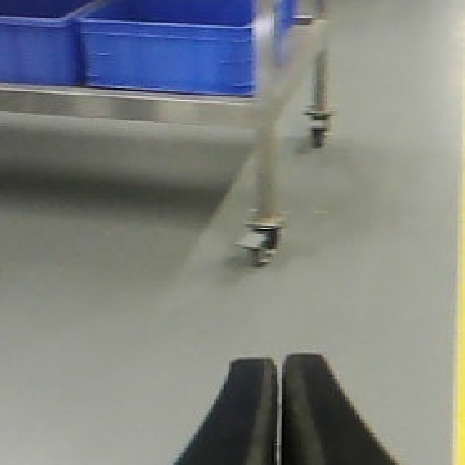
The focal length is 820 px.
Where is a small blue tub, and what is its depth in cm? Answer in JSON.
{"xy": [183, 42], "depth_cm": 186.2}
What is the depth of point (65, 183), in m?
2.094
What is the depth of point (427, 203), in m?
2.230
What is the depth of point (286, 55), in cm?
214.3
